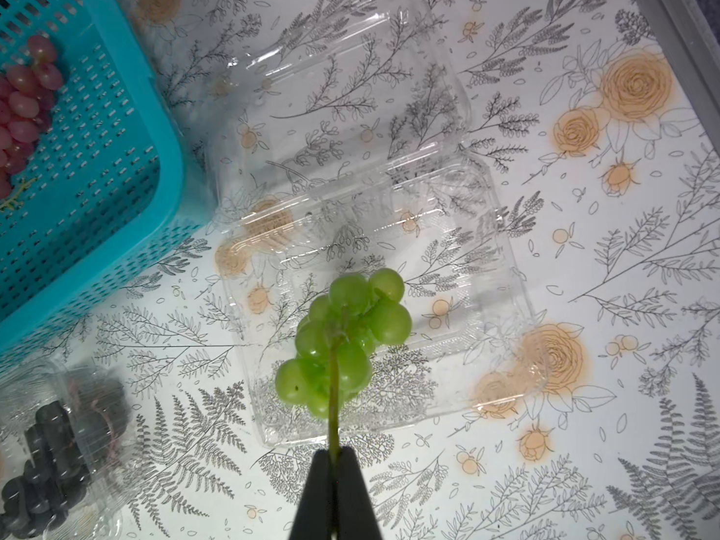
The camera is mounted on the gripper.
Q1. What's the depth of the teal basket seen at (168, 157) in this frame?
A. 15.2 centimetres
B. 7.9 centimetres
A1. A

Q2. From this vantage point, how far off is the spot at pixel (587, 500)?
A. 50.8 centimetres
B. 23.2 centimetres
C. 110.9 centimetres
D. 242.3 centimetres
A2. B

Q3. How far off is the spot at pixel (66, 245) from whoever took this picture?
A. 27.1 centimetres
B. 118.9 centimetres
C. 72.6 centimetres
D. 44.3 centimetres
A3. A

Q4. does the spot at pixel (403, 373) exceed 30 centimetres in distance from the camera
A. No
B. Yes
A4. A

